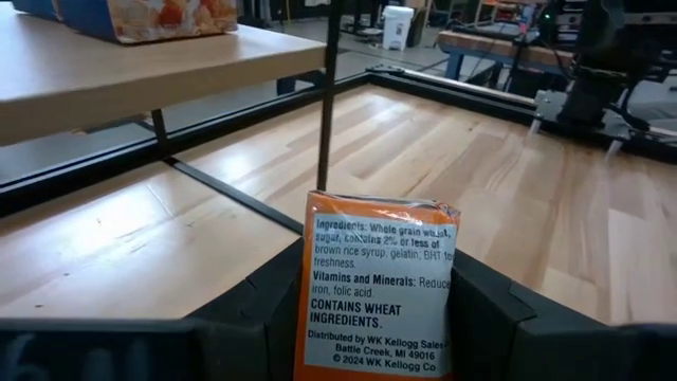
Q1. How far does the point at (424, 206) lie from the point of view of this shot?
A1. About 86 millimetres

Q2. Which object has the greater depth, the point at (152, 206) or the point at (279, 145)?
A2. The point at (279, 145)

Q3. How far would I have to move to get from the point at (279, 145) to the point at (97, 46) in a straight line?
A3. About 272 millimetres

Q4. Identify whichever of the point at (202, 275) and the point at (101, 339) lies farther from the camera.
A4. The point at (202, 275)

Q5. Is the point at (97, 46) in front of the point at (529, 42), as seen from the camera? Reply YES or NO.
A5. YES

Q6. distance from the point at (101, 339) to the point at (424, 206)?
A6. About 69 millimetres

